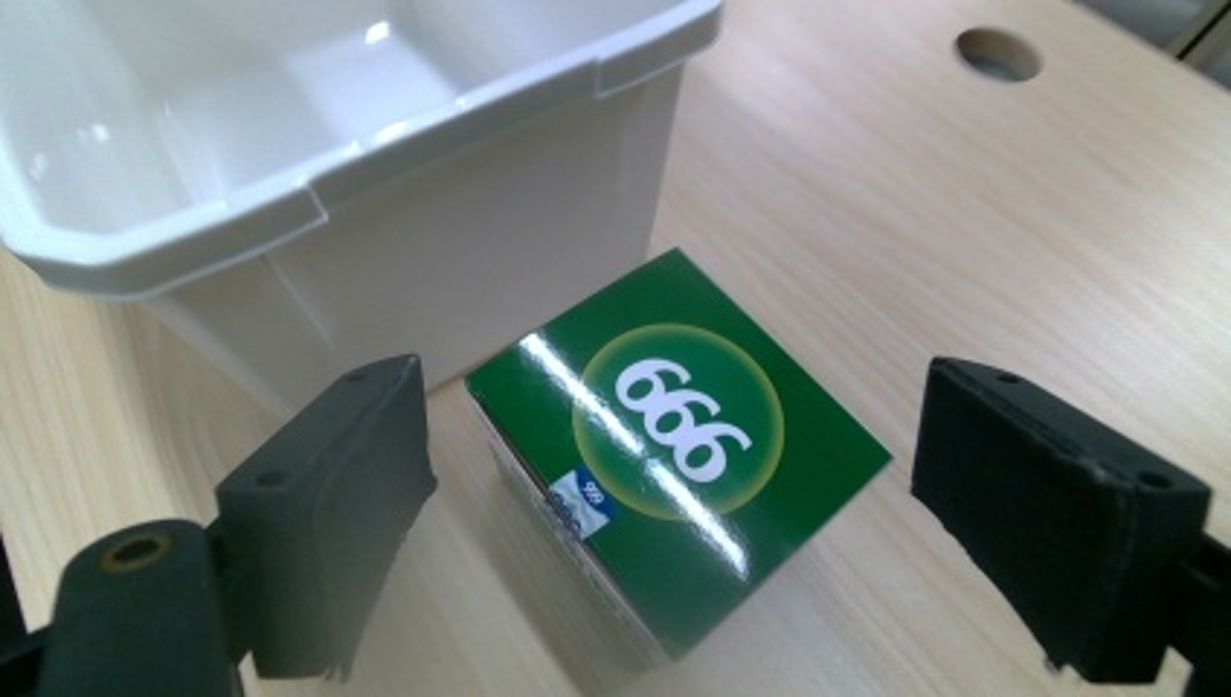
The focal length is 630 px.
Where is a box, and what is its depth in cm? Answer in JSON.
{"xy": [680, 451], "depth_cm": 15.7}
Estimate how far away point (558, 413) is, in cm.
16.2
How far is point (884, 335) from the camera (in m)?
0.257
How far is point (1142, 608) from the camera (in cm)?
6.5
